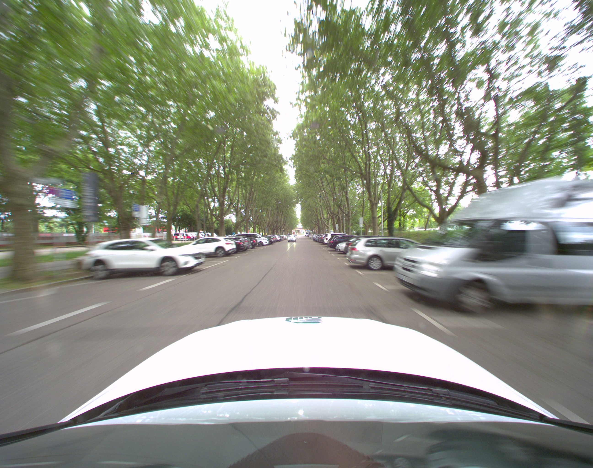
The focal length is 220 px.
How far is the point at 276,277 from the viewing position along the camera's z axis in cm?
779

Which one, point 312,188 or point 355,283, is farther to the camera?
point 312,188

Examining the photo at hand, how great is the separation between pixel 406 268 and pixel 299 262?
7.30 metres

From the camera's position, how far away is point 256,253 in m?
19.4

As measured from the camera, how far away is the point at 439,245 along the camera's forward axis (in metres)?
4.82

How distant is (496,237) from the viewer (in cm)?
540

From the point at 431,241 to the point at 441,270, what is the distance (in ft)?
3.93

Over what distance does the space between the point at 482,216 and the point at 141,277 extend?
11218 mm

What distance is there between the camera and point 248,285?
6.65m

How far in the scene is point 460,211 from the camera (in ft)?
18.1

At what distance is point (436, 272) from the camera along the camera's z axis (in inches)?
172

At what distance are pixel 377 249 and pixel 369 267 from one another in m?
0.92

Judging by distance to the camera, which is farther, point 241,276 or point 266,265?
point 266,265

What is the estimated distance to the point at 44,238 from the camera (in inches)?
1393

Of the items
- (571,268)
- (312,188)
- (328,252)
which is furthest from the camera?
(312,188)

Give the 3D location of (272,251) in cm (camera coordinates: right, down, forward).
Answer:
(-252, 168, 1998)

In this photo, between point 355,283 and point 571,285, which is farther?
point 355,283

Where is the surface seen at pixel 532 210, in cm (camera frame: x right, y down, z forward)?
(451, -43, 432)

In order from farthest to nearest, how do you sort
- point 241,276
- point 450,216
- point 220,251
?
point 220,251, point 241,276, point 450,216

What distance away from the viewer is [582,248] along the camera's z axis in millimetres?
4177

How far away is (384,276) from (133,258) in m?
9.87

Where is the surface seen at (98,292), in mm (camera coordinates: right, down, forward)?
(-6116, 1772, 6696)

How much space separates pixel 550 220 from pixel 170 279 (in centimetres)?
1058
